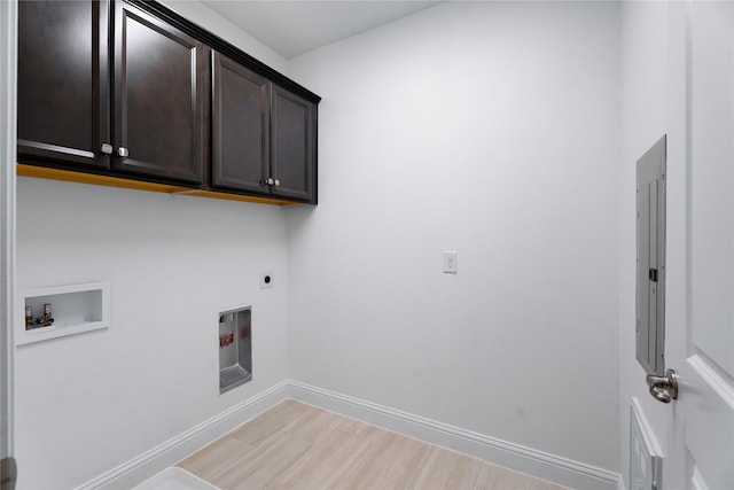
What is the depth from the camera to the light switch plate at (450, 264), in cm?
196.3
